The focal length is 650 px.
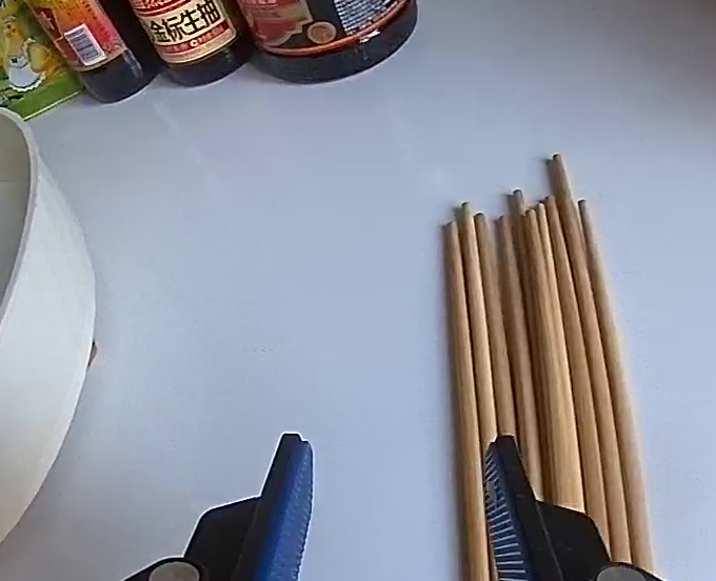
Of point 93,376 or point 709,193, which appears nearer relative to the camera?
point 709,193

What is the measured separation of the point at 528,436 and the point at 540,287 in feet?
0.198

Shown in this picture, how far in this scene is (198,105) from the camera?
0.392 metres

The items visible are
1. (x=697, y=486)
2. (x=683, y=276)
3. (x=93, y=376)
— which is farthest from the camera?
(x=93, y=376)

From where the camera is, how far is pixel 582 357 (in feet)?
0.763

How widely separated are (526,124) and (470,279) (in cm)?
9.6

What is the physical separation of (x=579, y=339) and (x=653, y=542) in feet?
0.269

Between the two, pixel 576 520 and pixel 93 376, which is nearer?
pixel 576 520

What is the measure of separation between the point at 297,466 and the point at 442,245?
187 millimetres

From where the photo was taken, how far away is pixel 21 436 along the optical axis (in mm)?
241

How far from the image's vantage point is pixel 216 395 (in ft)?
0.903

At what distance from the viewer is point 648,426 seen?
216 millimetres

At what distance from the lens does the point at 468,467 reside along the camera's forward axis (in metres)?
0.225

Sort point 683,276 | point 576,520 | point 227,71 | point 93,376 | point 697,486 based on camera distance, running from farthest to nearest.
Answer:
1. point 227,71
2. point 93,376
3. point 683,276
4. point 697,486
5. point 576,520

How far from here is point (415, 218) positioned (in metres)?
0.295

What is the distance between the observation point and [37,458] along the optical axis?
255 mm

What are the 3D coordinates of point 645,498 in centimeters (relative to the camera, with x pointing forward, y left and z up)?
(20.3, -10.1, -7.3)

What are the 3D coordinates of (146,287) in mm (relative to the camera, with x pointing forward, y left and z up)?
(321, 109, 2)

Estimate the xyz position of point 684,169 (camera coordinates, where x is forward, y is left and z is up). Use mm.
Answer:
(268, -150, 57)

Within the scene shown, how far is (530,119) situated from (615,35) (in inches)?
3.37

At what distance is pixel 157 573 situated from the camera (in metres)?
0.078

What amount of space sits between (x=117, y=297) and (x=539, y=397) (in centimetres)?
21.8

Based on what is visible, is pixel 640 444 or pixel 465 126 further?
pixel 465 126
